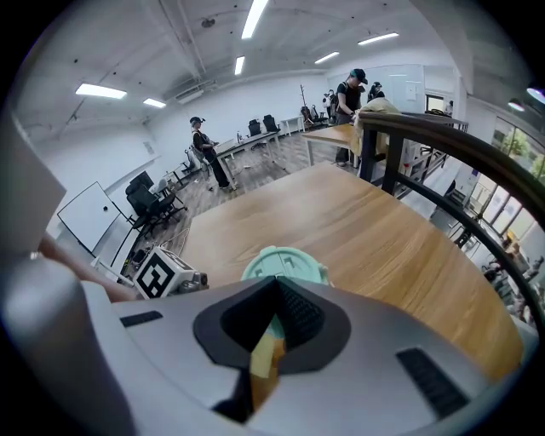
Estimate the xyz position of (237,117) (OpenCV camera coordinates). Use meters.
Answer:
(-1.519, -3.723, 4.178)

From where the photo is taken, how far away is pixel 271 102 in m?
4.17

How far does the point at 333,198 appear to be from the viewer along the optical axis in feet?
1.45

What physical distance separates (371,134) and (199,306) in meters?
0.71

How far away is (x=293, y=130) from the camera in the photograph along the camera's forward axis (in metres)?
4.91

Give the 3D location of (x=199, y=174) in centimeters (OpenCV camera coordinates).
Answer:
(-297.9, -151.9, 444.4)

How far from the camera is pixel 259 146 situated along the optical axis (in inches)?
188.33

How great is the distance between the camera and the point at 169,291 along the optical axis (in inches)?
4.51

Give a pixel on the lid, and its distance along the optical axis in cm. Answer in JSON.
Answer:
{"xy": [285, 262], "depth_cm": 13.9}

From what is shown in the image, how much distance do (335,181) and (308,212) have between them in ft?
0.71

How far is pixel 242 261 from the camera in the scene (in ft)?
1.17

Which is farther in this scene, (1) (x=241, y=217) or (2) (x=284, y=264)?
(1) (x=241, y=217)

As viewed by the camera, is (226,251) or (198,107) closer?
(226,251)

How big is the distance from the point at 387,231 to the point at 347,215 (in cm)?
12.7

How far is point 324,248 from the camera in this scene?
1.039ft

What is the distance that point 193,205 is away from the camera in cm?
263.5

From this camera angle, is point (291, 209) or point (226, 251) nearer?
point (226, 251)

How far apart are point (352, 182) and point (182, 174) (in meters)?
5.63

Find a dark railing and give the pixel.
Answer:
(442, 144)
